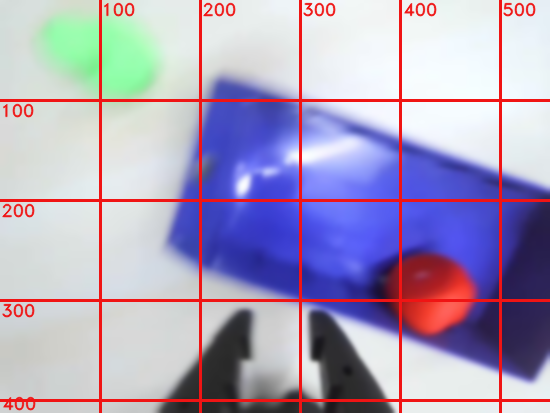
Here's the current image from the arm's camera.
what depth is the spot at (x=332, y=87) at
~24 cm
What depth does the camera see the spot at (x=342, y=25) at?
~24 cm
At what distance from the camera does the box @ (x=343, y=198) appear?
~24 cm
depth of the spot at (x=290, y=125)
~23 cm
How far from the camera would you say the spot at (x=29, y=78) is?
~24 cm
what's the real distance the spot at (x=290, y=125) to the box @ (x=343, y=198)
~7 cm
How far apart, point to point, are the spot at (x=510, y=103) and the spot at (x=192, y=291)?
~30 cm
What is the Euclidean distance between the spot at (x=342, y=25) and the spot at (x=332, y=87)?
~5 cm
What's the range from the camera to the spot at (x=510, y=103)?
~23 cm
